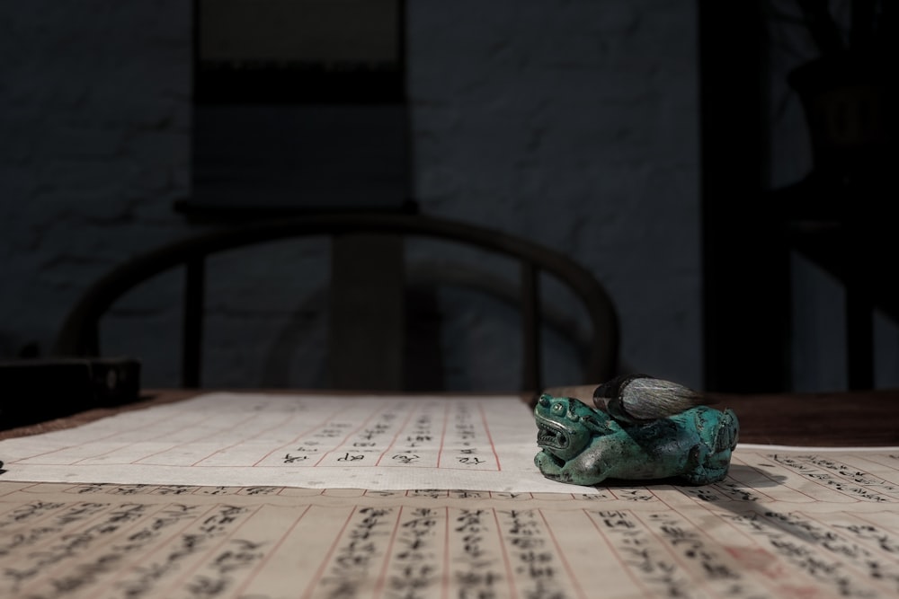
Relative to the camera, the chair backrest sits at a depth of 1.1 m.
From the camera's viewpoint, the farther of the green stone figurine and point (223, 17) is point (223, 17).
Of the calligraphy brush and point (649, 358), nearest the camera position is the calligraphy brush.
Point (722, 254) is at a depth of 1.4 m.
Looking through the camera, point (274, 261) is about 1.4 m away.
